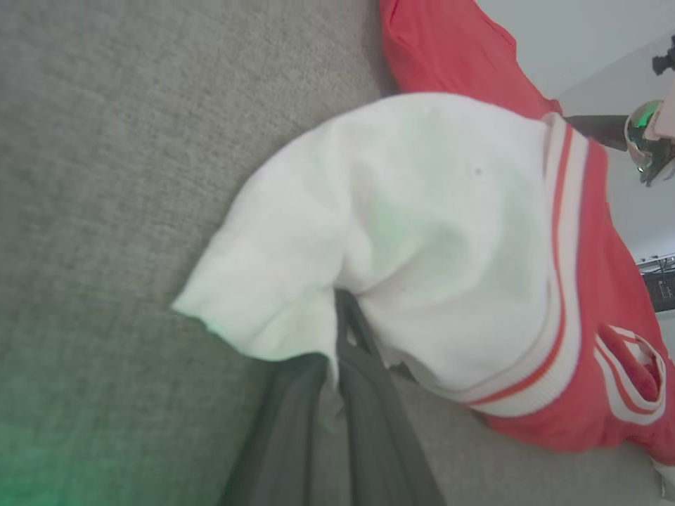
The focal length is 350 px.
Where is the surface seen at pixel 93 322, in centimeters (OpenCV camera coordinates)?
(-4.8, 1.4, 6.7)

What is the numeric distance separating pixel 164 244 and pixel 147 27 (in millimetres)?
54

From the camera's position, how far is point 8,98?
2.43 inches

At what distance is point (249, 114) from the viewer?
0.308ft

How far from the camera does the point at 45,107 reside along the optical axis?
65 mm

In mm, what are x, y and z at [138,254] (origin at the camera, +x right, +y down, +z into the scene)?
(-42, 0, 73)

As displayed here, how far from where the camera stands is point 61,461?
0.200 ft

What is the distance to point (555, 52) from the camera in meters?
0.52

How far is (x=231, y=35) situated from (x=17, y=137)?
0.06 m

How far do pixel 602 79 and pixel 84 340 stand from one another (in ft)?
2.50

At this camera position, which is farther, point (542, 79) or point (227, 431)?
point (542, 79)

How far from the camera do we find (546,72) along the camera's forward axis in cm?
55.6

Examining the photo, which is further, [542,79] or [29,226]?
[542,79]

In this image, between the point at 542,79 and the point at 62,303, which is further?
the point at 542,79

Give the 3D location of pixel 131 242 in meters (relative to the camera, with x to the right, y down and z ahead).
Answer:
(-0.044, -0.002, 0.072)

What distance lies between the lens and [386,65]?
139mm

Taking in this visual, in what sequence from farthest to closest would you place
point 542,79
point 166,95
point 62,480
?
point 542,79, point 166,95, point 62,480

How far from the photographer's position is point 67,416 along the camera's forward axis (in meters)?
0.06

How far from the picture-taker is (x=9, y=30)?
0.06 m

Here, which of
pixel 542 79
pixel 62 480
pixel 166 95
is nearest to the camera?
pixel 62 480

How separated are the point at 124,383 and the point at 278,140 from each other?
0.07 meters

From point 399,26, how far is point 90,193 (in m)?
0.12

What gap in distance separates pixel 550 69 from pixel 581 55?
4.5 cm
